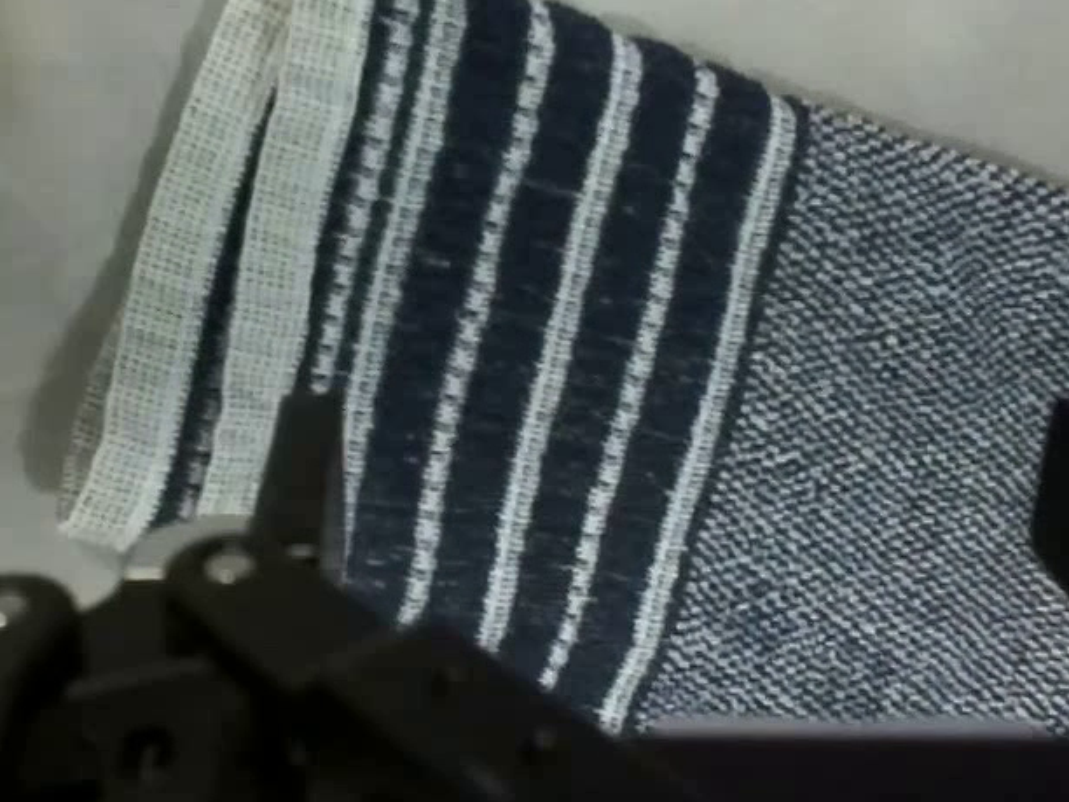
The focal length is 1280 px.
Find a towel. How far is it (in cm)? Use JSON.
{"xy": [696, 318], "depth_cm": 26.8}
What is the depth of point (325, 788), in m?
0.096
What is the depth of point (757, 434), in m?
0.278
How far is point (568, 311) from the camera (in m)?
0.259
